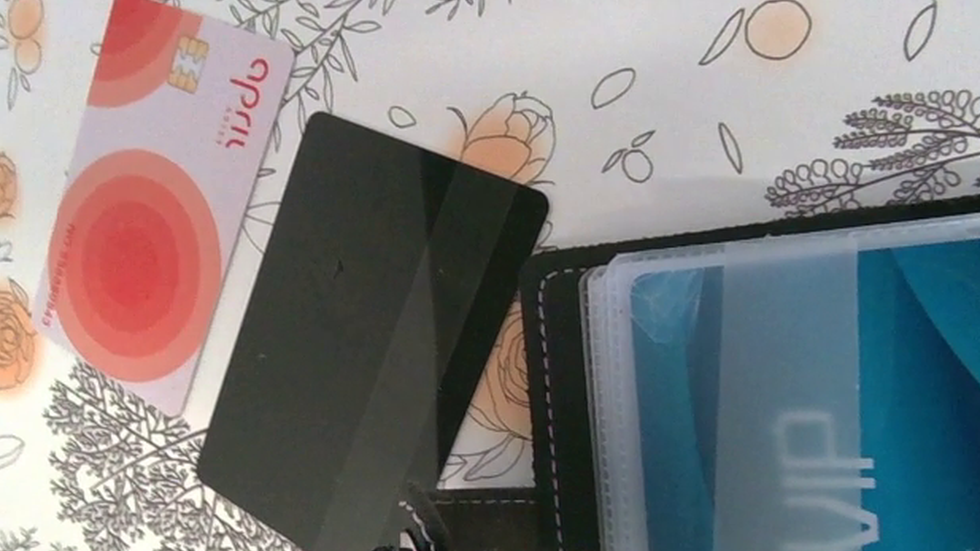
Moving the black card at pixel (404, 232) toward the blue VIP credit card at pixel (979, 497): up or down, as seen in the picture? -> down
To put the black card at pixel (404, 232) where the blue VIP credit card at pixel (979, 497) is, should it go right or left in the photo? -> right
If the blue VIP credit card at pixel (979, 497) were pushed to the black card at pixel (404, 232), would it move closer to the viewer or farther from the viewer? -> farther
